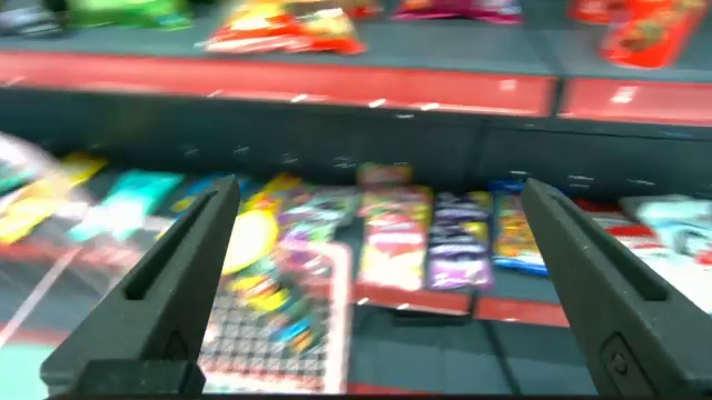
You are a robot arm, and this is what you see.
Operator: Depth reading at the spot at pixel (304, 206)? In millimeters, please.
Robot: about 820 mm
Operator: For this image, determine the depth of the spot at pixel (396, 159). In millimeters, please.
Robot: about 846 mm
Operator: Find the real distance, not the image one, between the spot at pixel (304, 206) and the spot at pixel (396, 159). In millimeters, please.
Robot: about 240 mm
